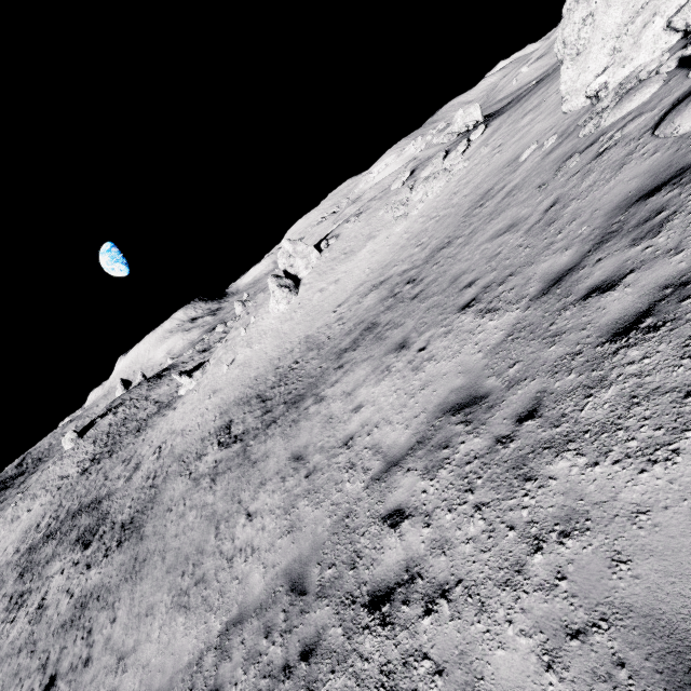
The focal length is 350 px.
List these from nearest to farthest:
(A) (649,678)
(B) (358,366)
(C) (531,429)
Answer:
1. (A) (649,678)
2. (C) (531,429)
3. (B) (358,366)

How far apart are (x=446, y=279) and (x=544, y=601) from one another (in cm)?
885

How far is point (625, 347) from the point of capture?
3.54 metres

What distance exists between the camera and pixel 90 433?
52.4 m

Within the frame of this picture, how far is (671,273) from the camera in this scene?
12.1 ft

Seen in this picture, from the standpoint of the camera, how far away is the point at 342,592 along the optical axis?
4895 millimetres

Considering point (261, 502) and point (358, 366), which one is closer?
point (261, 502)

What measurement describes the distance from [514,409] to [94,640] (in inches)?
590

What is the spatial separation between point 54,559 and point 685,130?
34.9 metres

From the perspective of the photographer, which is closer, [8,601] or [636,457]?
[636,457]

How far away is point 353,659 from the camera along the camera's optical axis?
3.96m

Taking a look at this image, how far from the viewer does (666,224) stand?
4309mm

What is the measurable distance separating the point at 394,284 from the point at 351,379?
609 cm

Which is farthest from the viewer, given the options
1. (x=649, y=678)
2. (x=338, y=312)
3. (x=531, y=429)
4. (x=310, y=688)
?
(x=338, y=312)

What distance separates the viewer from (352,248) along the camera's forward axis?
2516 cm

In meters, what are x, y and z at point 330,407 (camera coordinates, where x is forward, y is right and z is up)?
(10.81, -0.46, -1.94)

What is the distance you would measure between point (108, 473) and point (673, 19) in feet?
147

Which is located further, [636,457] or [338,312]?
[338,312]

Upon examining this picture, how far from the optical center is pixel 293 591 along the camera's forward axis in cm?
586

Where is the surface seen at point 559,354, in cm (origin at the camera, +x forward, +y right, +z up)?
(433, 268, -11)

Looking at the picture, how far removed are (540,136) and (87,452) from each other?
58.9 metres

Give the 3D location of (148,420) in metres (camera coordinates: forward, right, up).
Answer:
(42.56, -24.27, -9.24)

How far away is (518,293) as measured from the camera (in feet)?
20.8
